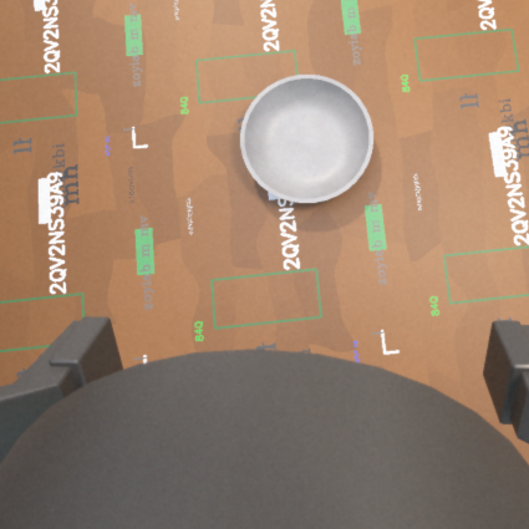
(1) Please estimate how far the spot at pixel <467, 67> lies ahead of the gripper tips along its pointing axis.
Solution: 29.2 cm
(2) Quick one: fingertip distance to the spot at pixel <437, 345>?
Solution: 24.1 cm
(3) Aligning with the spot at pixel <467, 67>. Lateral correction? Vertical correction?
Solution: right 10.4 cm, then up 2.4 cm
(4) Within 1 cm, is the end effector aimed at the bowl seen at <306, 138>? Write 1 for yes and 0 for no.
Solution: 0
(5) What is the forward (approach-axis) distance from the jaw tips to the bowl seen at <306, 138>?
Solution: 25.5 cm
